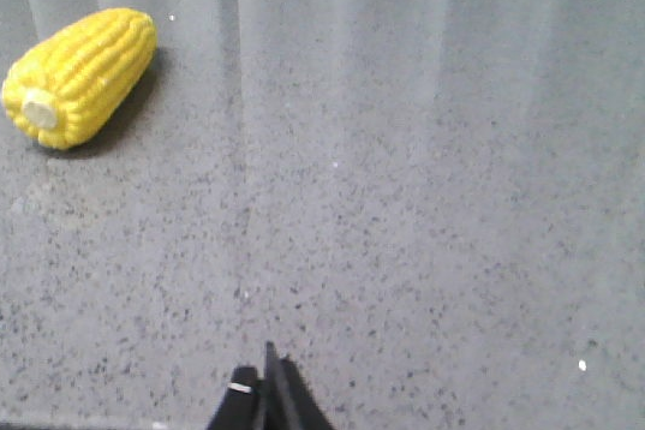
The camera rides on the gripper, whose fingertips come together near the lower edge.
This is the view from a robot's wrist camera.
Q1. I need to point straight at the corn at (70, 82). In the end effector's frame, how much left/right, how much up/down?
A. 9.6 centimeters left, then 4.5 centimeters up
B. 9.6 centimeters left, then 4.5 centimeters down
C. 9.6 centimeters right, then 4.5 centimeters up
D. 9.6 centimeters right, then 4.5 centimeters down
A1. A. 9.6 centimeters left, then 4.5 centimeters up

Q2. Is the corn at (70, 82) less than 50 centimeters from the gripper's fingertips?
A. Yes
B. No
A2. A. Yes

